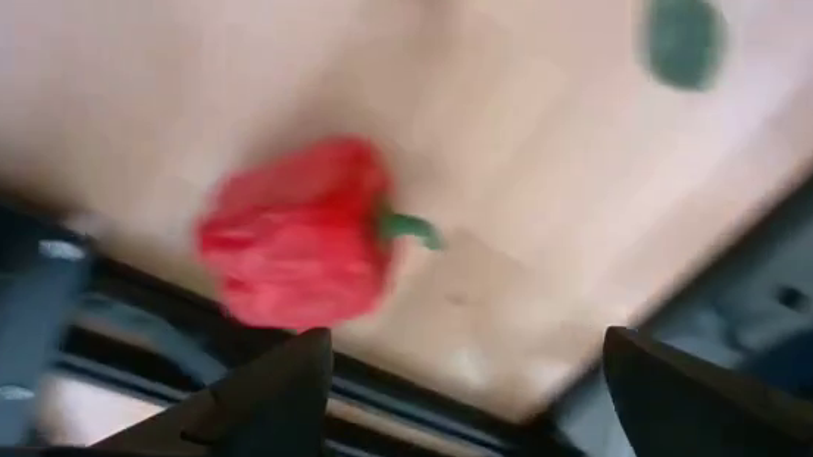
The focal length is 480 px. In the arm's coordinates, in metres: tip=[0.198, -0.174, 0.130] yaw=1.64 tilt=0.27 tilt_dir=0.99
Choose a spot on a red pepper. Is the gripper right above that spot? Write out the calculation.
Red pepper: pixel (299, 228)
Spot straight below the gripper: (381, 178)
Error right in the picture ≈ -0.038 m
Error up in the picture ≈ -0.006 m
Picture right, in the arm's axes = (cos(yaw), sin(yaw)) = (cos(1.64), sin(1.64)) = (-0.069, 0.998)
Picture up, in the arm's axes = (-sin(yaw), cos(yaw)) = (-0.998, -0.069)
Move = error right · picture right + error up · picture up = -0.038 · (-0.069, 0.998) + (-0.006) · (-0.998, -0.069) = (0.009, -0.038) m
New position = tip + move = (0.198, -0.174) + (0.009, -0.038) = (0.207, -0.212) m
Length of the move = √(0.009² + (-0.038)²) = 0.039 m
Lined up (within 0.02 m)? 0.039 ≥ 0.02, so no
